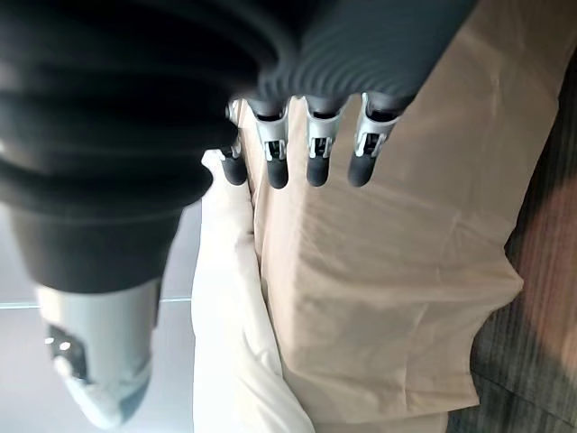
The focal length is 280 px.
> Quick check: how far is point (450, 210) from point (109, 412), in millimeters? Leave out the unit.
513
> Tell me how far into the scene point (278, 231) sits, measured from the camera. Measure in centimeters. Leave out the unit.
46.8
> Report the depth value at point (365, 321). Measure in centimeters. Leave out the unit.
46.2
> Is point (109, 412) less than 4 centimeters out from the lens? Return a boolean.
False
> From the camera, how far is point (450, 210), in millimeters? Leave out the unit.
461
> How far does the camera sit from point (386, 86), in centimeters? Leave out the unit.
8.5
